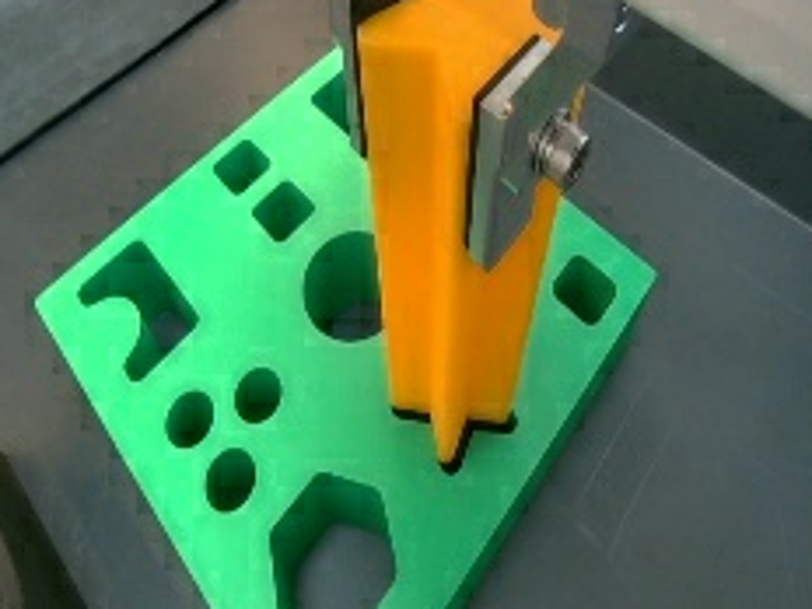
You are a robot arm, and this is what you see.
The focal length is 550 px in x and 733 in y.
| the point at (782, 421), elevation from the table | 0.0 inches |
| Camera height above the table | 10.7 inches |
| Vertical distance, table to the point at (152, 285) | 0.9 inches |
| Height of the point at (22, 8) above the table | 1.7 inches |
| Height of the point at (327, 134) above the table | 1.9 inches |
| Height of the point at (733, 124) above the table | 1.0 inches |
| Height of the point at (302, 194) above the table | 1.8 inches |
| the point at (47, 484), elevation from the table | 0.0 inches |
